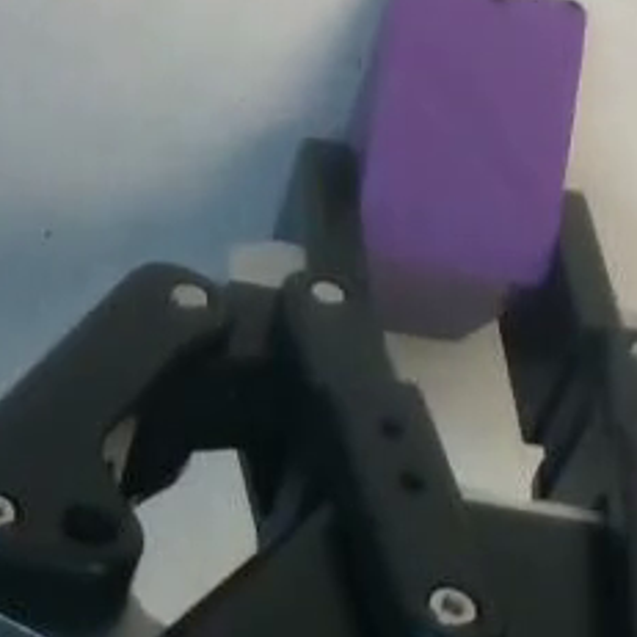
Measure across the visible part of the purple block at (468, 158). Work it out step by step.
Physical span: about 3.0 cm
Endpoints: (355, 142), (563, 173)
Apparent span = sqrt((563 - 355)^2 + (173 - 142)^2) = 210 px
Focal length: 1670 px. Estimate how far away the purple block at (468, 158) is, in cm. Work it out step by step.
Distance = focal length * physical span / apparent span = 1670 * 3.0 / 210 = 23.9 cm
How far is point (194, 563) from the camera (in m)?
0.308
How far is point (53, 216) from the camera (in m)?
0.264
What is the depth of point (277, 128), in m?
0.254
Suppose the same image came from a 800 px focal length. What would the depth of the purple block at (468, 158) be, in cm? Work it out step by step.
Distance = focal length * physical span / apparent span = 800 * 3.0 / 210 = 11.4 cm
